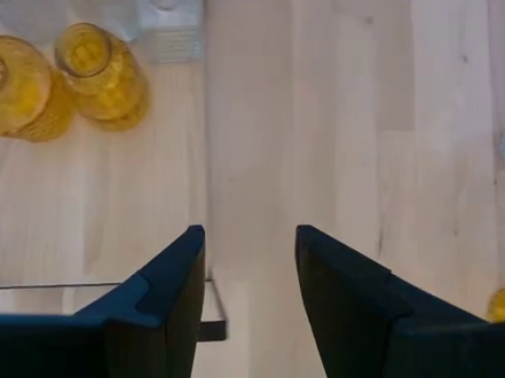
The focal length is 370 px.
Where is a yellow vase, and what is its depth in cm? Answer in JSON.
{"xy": [9, 102], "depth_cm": 24.2}
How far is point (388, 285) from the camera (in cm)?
6.9
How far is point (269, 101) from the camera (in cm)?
40.3
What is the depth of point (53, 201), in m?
0.326
